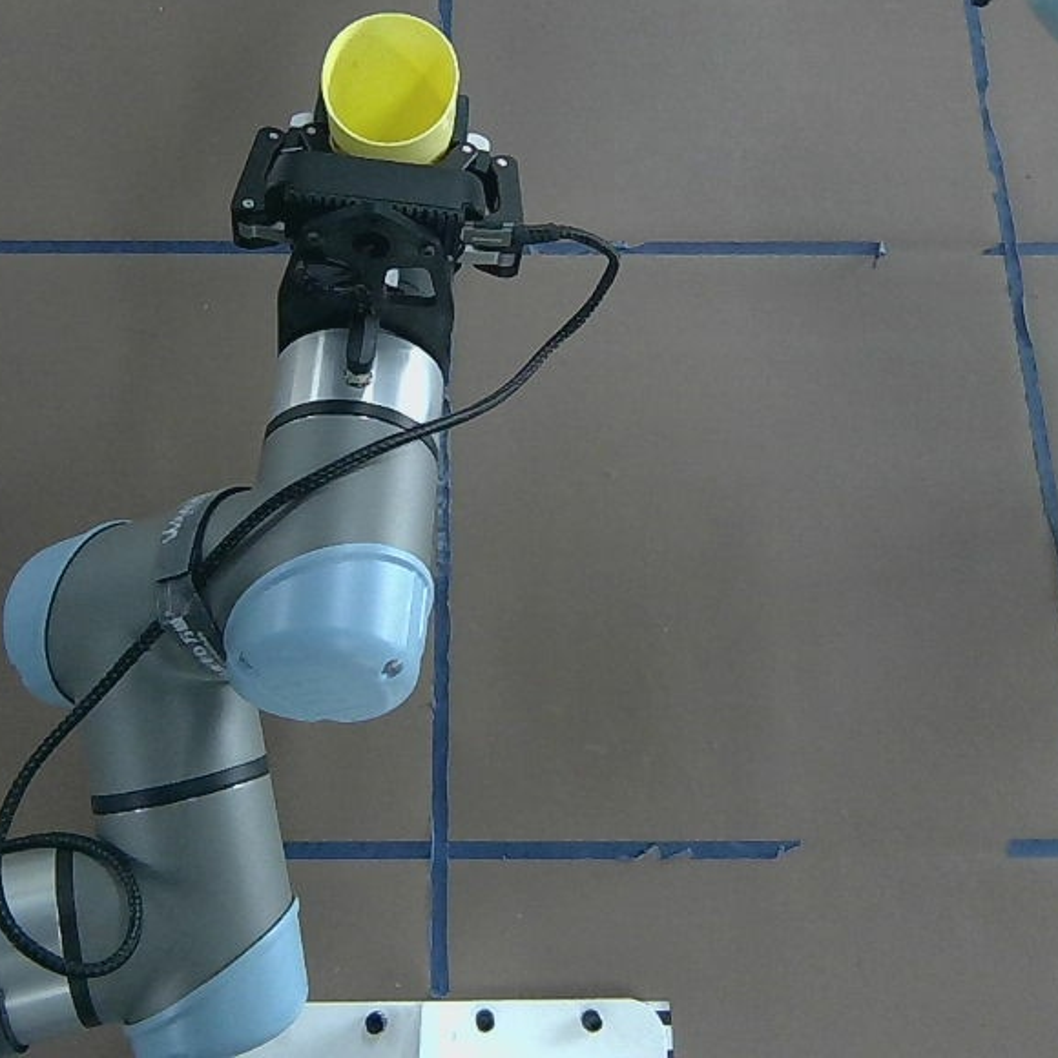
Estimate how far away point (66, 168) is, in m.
0.92
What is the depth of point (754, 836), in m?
0.76
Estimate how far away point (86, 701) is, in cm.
52.9
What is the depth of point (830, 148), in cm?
93.2
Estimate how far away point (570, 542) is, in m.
0.82
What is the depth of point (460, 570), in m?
0.82
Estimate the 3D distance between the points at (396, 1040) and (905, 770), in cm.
33.9
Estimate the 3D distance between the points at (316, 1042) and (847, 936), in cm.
30.9
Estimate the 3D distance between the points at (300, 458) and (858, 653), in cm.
44.6
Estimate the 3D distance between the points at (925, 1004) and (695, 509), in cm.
31.4
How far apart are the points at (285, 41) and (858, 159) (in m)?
0.43
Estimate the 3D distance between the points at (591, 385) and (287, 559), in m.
0.42
